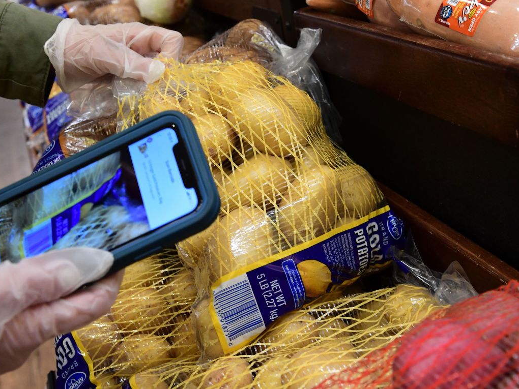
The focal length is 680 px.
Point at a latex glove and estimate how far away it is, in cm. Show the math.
Location: (109, 51)
Edges: (48, 55), (180, 48)
Apparent size = √((180 - 48)² + (55 - 48)²) = 132 px
Real size ≈ 13.5 cm
Distance = focal length × real size / apparent size = 680 × 13.5 / 132 = 69.5 cm
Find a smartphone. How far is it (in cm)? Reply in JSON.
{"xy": [102, 199], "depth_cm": 44.7}
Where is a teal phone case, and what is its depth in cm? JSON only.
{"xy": [93, 155], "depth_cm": 45.4}
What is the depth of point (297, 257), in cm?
52.2
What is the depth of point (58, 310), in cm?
43.6
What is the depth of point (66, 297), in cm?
44.4
